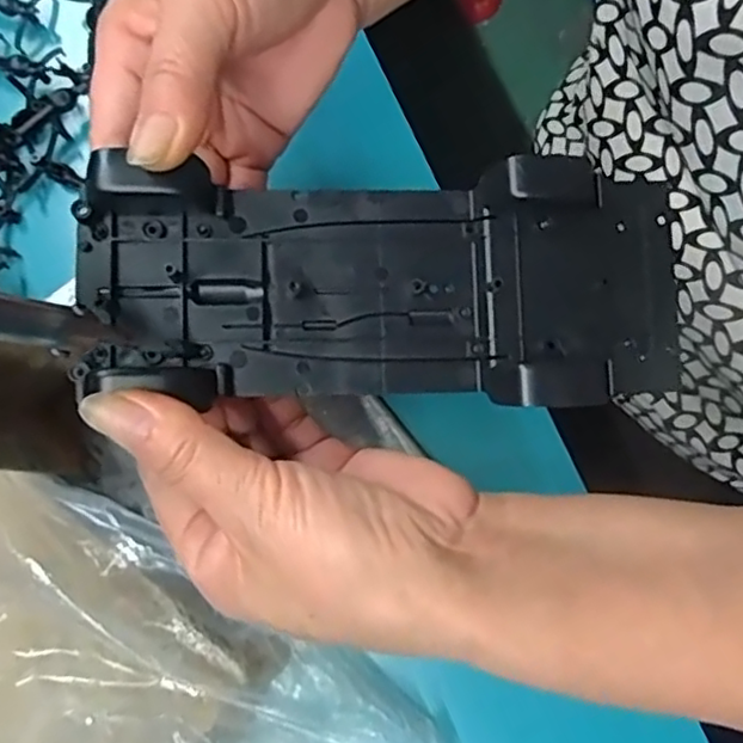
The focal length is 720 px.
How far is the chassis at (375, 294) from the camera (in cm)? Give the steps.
Endpoints: (74, 275), (671, 279)
Physical size ~ 19.0 cm
Apparent size = sqrt((671 - 74)**2 + (279 - 275)**2) = 597 px
Depth = focal length * physical size / apparent size = 720 * 19.0 / 597 = 22.9 cm
